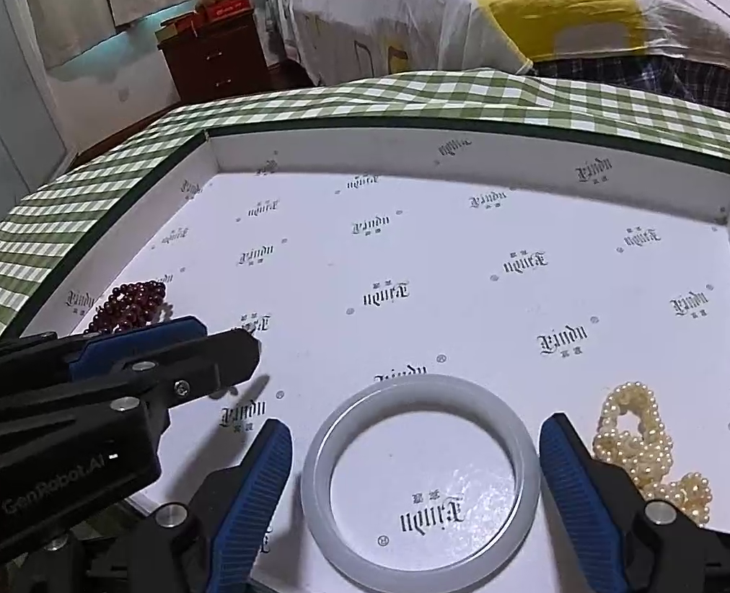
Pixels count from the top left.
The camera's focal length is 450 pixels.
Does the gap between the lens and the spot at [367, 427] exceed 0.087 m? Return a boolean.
True
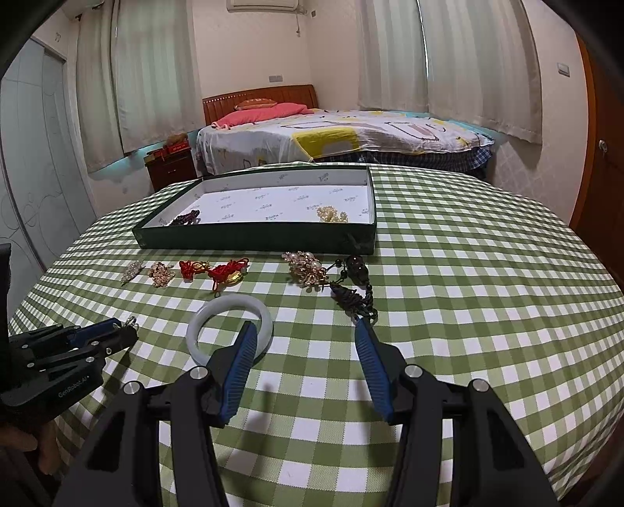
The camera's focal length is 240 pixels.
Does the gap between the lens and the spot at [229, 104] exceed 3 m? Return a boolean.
False
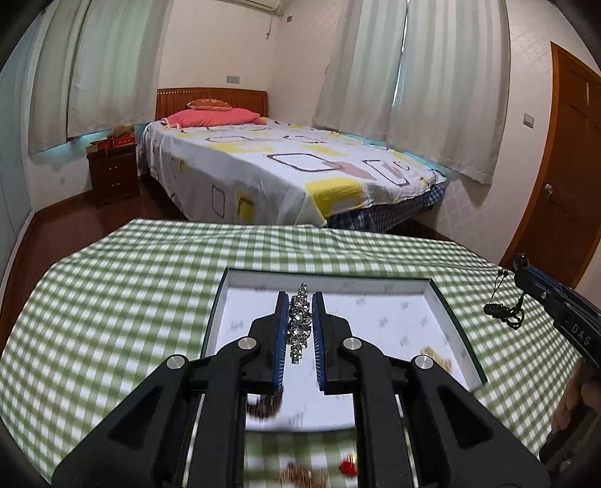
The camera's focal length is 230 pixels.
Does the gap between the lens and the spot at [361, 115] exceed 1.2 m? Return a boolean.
True
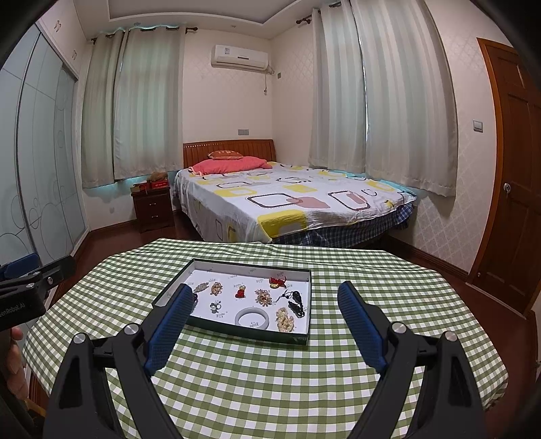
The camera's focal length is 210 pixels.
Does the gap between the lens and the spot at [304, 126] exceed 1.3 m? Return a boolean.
True
